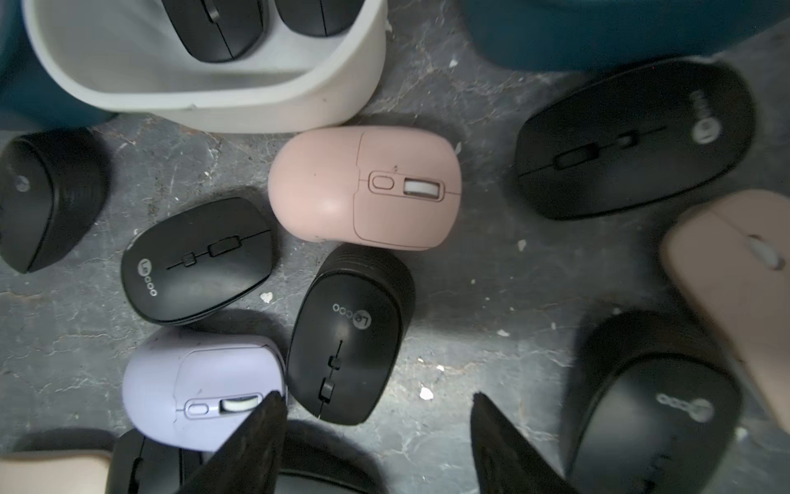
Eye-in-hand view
Counting items across the picture from one side, which side, left or right, should you count from for the black mouse at <648, 132> to be counted after the pink mouse at <366, 186>? Answer: left
If the image were flipped top to bottom before planning, on which side, left or right, would the black mouse at <648, 132> appear? Answer: right
